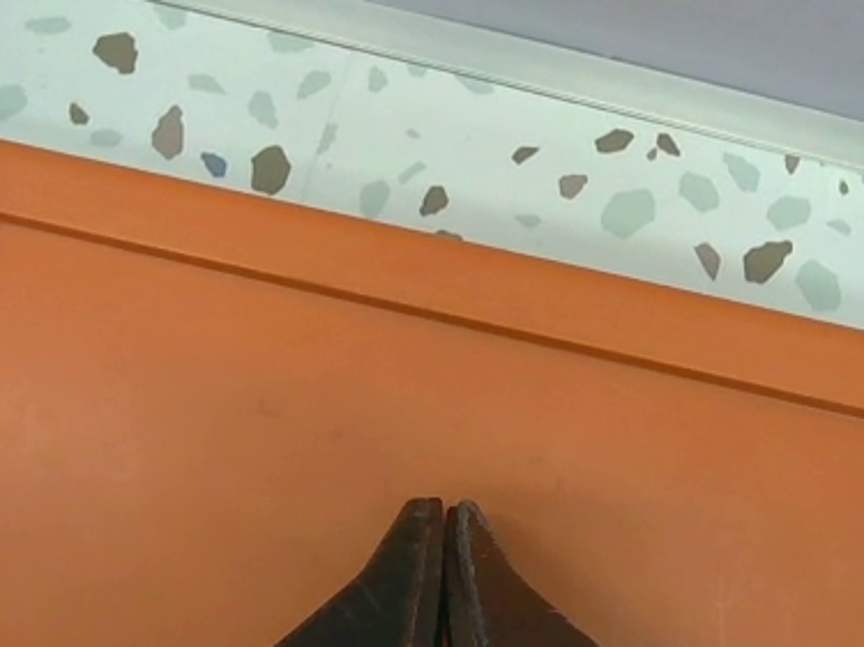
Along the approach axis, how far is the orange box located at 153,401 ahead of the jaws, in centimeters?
2.0
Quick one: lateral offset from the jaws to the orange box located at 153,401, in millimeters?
left: 50
